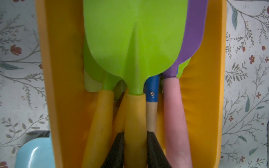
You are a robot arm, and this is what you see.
Which of point <223, 150> and the shovel seen at <135, 43> is the camera farther from?
point <223, 150>
Is the storage box seen at <61, 87> out past 40 millimetres from the camera?
Yes
what depth is point <109, 25> at
Use millimeters. Digits only.
70
Determine whether point <127, 143> is located at a distance greater than 130 millimetres from the camera.
No
Compute the depth of point <63, 145> in camera coordinates. Use millimeters. Digits only.
75
Please report how much more distance separates the camera from point <32, 151> than from point <170, 135>. Use millimeters. Digits only.
21
Find the distance between point <60, 137> and the camera. Use millimeters. Digits only.
73
How far are the storage box seen at <61, 87> and the shovel seen at <135, 43> from each other? Use millimeters. Digits only.
69
